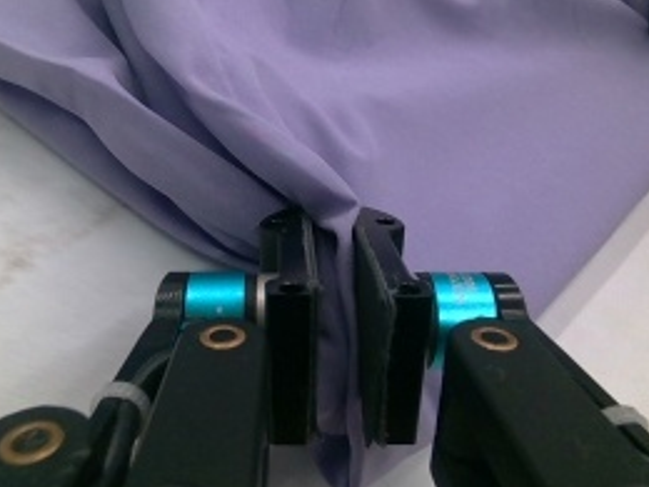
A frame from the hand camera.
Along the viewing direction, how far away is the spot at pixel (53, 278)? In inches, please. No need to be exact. 4
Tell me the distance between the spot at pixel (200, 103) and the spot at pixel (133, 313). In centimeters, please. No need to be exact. 4
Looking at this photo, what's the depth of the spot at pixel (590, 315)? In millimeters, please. 137
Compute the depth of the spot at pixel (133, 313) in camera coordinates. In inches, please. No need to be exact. 4
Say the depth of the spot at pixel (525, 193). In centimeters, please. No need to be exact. 14
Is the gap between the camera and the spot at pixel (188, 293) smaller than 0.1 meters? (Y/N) Y
